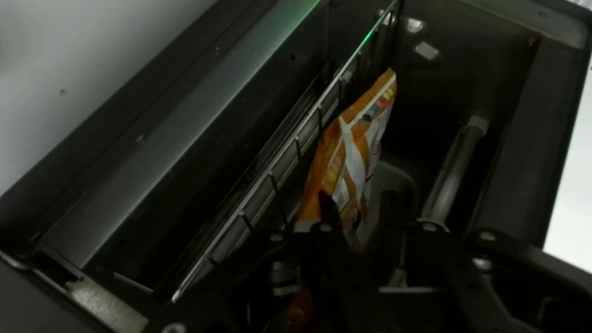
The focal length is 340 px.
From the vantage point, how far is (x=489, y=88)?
0.260 meters

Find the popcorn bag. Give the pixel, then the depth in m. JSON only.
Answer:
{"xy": [356, 152], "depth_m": 0.190}

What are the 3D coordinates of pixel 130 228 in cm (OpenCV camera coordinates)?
(-7.6, 2.7, 15.2)

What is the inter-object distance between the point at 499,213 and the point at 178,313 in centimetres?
14.3

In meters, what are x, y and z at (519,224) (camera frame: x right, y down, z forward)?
(0.099, 0.025, 0.152)

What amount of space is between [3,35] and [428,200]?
255 mm

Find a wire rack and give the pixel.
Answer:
[296, 139]

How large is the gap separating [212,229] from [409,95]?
8.08 inches

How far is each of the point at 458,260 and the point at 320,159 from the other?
9.6cm

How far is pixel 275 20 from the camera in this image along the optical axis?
0.671 feet

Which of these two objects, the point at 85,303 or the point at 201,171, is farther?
the point at 201,171

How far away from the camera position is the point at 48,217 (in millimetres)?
134

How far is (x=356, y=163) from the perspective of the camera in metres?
0.191

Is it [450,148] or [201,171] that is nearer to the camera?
[201,171]

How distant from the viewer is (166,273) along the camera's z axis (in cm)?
23.9

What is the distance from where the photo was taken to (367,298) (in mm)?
80

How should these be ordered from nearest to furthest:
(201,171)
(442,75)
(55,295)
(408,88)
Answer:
(55,295) → (201,171) → (442,75) → (408,88)

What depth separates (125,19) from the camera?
15.1 centimetres

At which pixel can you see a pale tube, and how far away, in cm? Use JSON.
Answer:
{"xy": [446, 194], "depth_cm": 25.4}

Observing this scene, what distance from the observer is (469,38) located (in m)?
0.239
